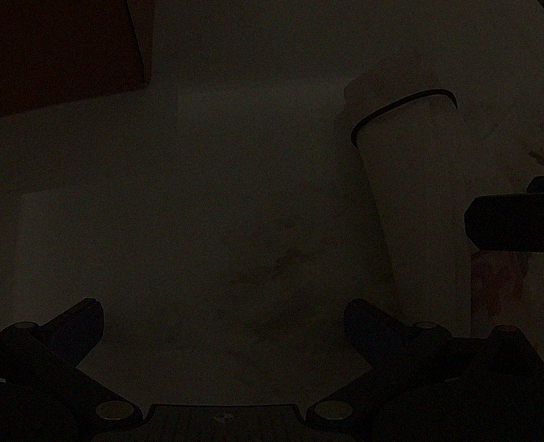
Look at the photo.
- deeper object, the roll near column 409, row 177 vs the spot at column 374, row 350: The roll near column 409, row 177.
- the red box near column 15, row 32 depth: 5.2 in.
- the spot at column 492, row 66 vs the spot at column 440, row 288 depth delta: 3.9 in.
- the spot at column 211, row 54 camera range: 8.2 in.
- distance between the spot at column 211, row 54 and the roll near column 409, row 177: 5.4 in.
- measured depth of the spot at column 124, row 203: 6.7 in.
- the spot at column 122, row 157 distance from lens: 7.0 in.
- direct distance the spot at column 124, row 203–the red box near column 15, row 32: 4.1 in.
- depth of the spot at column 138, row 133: 7.2 in.
